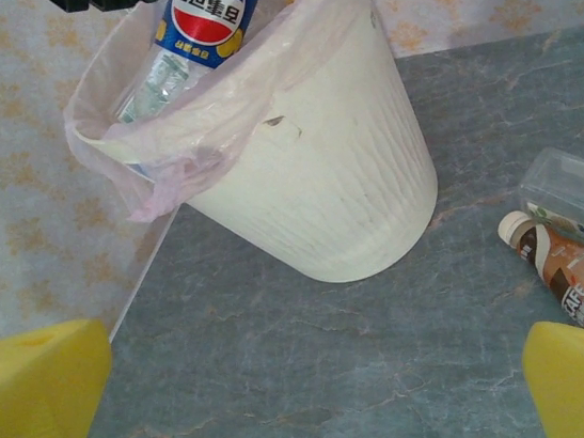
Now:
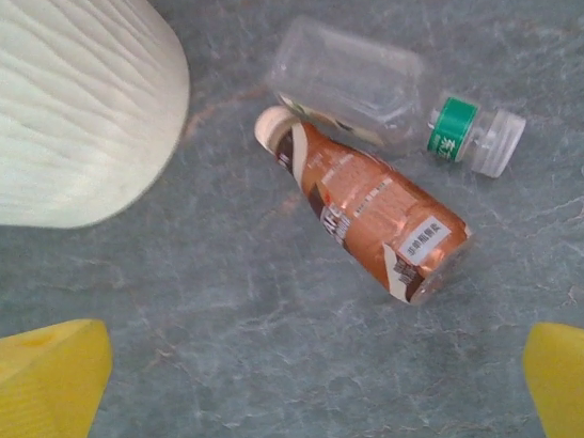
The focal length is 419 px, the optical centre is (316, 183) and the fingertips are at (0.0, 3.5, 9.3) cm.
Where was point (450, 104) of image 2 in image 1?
out of view
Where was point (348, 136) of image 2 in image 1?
out of view
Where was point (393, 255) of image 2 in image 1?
out of view
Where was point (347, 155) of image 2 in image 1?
out of view
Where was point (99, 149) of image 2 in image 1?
[388, 222]
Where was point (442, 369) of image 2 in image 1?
out of view
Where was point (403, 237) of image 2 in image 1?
out of view
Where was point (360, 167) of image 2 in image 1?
out of view
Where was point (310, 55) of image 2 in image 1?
[558, 174]
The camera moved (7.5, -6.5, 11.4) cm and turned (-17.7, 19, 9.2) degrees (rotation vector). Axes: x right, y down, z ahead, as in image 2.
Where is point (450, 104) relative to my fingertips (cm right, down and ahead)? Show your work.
Match in image 1: out of view, so can't triangulate
Depth ≈ 25.0 cm
Right of the camera = (x - centre x) * depth / focal length = (450 - 316) * 25.0 / 419 = 8.0 cm
Down from the camera = (y - centre y) * depth / focal length = (104 - 183) * 25.0 / 419 = -4.7 cm
From the fingertips = (right, down, depth) - fingertips = (8.0, -4.7, 25.0) - (0.0, 3.5, 9.3) = (8.0, -8.2, 15.7) cm
Would closing now pinch that exact spot? no
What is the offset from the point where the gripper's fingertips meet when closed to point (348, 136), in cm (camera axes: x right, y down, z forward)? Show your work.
Match in image 1: out of view, so can't triangulate
Depth ≈ 28.7 cm
Right of the camera = (x - centre x) * depth / focal length = (348 - 316) * 28.7 / 419 = 2.2 cm
Down from the camera = (y - centre y) * depth / focal length = (136 - 183) * 28.7 / 419 = -3.2 cm
From the fingertips = (right, down, depth) - fingertips = (2.2, -3.2, 28.7) - (0.0, 3.5, 9.3) = (2.2, -6.7, 19.4) cm
Would closing now pinch that exact spot? no
